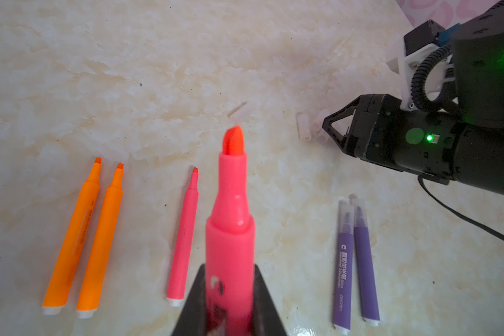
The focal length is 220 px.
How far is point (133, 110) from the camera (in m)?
0.262
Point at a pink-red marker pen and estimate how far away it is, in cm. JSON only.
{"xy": [225, 306], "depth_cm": 6.0}
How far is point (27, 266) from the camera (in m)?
0.183
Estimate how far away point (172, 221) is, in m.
0.229
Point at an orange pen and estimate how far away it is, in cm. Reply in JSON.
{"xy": [56, 295], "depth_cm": 17.2}
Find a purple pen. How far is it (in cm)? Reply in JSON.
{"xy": [361, 234], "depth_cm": 27.9}
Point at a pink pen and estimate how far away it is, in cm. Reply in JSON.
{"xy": [190, 201], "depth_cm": 23.1}
